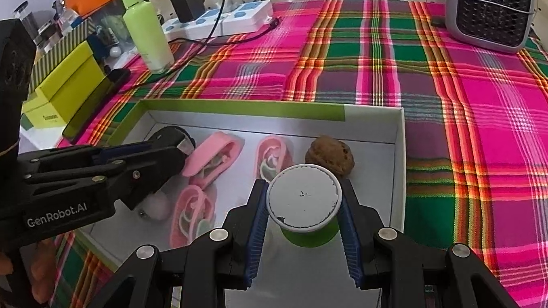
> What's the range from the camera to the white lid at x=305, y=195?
11 cm.
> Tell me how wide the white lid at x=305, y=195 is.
3 cm.
